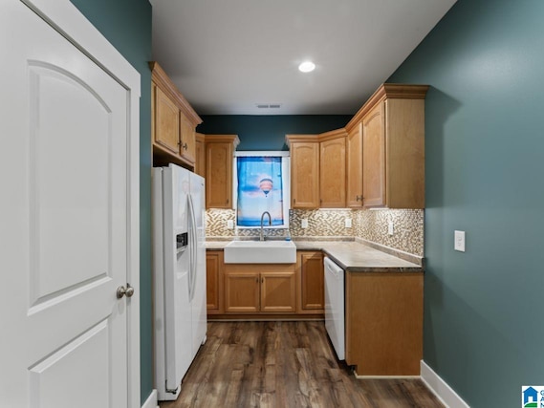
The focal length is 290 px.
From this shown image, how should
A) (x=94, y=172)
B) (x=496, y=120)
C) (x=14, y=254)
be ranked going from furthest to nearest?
(x=496, y=120) → (x=94, y=172) → (x=14, y=254)

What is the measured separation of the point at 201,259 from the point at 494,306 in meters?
2.15

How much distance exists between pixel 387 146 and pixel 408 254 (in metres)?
0.95

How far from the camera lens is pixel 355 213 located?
3.97m

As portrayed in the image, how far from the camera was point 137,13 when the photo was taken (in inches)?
68.6

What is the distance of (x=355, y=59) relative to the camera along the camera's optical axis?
259cm

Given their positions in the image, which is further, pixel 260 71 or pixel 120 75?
pixel 260 71

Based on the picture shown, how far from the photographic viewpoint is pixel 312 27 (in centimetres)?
212

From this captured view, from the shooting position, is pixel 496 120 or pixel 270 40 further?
pixel 270 40

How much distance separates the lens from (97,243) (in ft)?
4.27

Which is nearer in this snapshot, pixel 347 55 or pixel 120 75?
pixel 120 75

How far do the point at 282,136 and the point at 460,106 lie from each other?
246cm

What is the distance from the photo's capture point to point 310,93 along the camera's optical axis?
330 cm

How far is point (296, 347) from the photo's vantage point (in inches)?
110

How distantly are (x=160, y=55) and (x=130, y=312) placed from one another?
7.01 ft

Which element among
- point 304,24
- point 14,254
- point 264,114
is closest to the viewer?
point 14,254

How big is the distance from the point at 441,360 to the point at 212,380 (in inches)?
65.8

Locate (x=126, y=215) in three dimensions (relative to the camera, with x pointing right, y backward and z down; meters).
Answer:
(-0.77, -1.56, 0.06)

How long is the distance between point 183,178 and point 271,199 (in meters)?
1.94

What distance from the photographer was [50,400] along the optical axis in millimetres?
1021

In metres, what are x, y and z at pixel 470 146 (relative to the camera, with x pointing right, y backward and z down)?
(1.19, -1.74, -0.34)

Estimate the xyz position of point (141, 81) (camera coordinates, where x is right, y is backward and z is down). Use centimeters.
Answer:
(-79, -178, -74)

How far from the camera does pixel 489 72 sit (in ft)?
5.19
